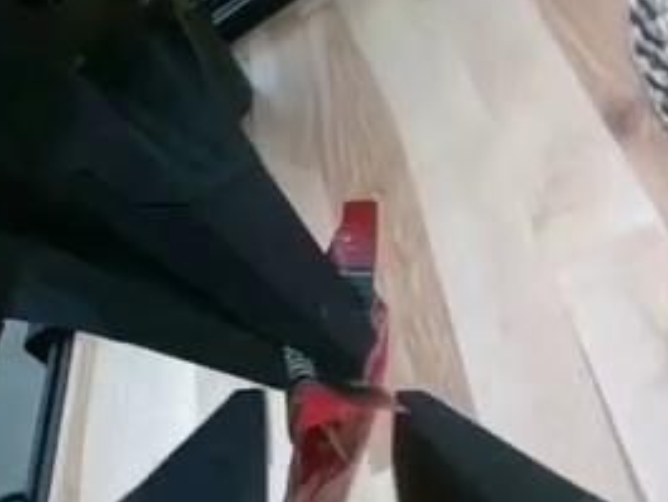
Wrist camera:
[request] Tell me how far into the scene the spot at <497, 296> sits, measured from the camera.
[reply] ~328 mm
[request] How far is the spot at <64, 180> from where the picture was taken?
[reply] ~120 mm
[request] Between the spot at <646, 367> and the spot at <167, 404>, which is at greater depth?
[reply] the spot at <167, 404>
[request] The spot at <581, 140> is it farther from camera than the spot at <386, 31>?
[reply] no
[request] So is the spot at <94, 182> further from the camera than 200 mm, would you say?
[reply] no
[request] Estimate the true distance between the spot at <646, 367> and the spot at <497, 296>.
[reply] ~66 mm
